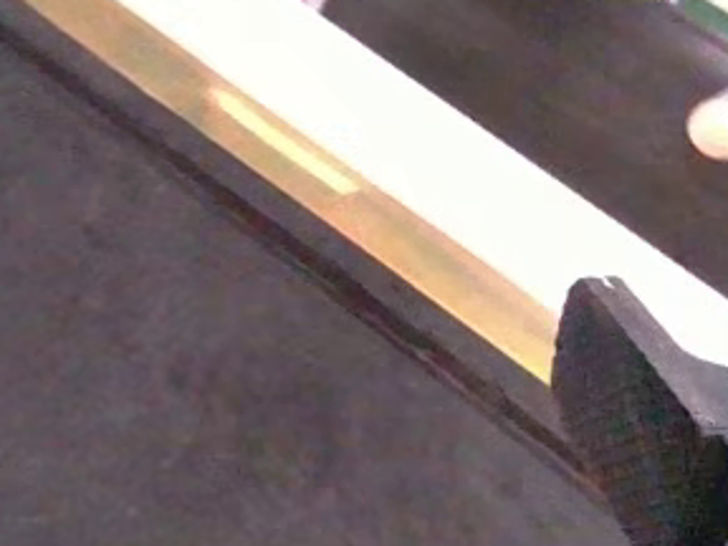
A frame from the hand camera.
**Question:** What is the true 3D distance from the spot at 302,130 to the black container located at 79,246? Tell me briefly.
**Answer:** roughly 14.7 cm

**Question:** Is it the black container located at 79,246 or the spot at 302,130 that's closer to the camera? Tell me briefly.
**Answer:** I'd say the black container located at 79,246.

**Question:** How far from the camera would you say the spot at 481,178 is? Tell me briefly.
**Answer:** Its depth is about 59.6 cm.

